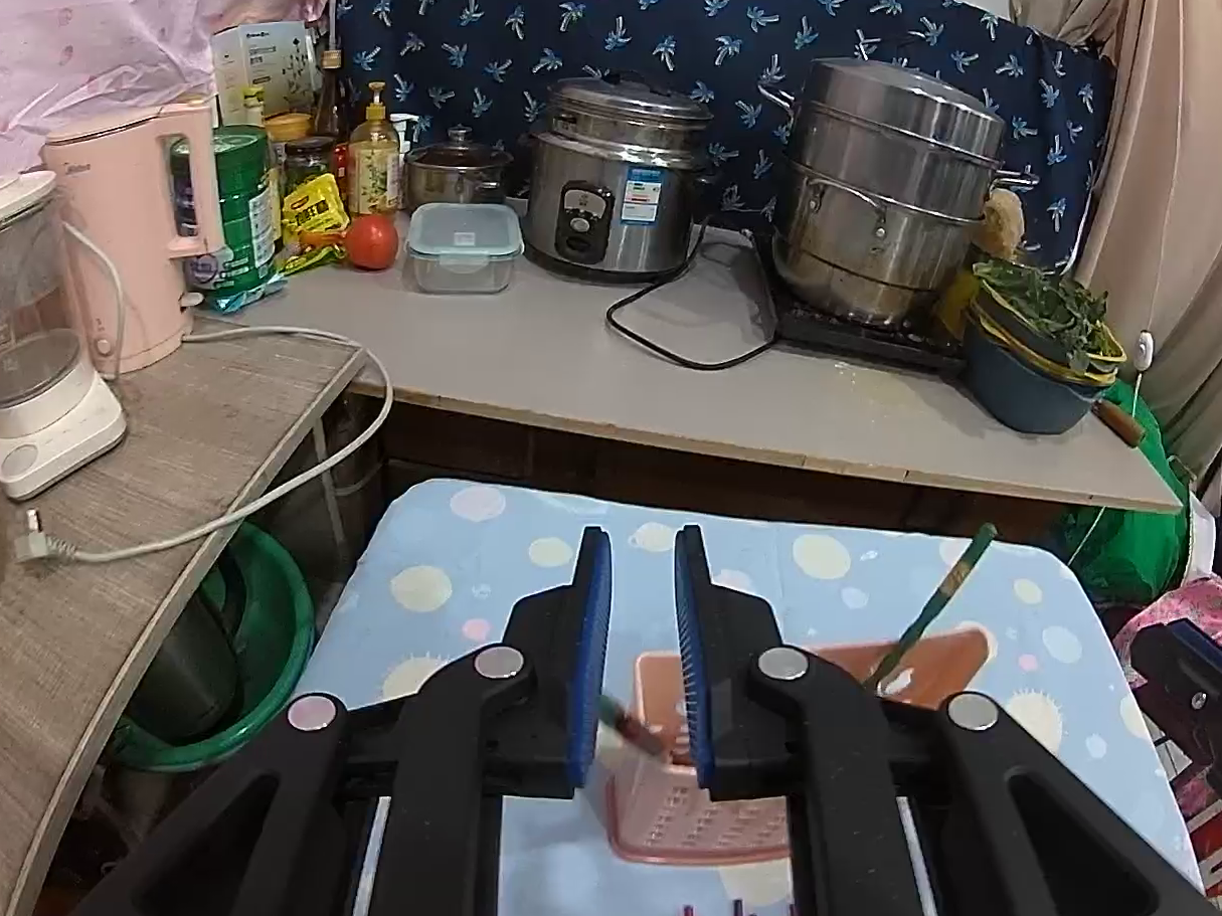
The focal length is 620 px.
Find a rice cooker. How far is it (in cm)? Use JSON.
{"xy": [621, 163], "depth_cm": 74.9}
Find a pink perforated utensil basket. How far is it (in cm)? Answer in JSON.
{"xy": [660, 816], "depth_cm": 24.1}
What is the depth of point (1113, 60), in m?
0.792
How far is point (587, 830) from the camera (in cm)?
29.2
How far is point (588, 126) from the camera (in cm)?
74.5
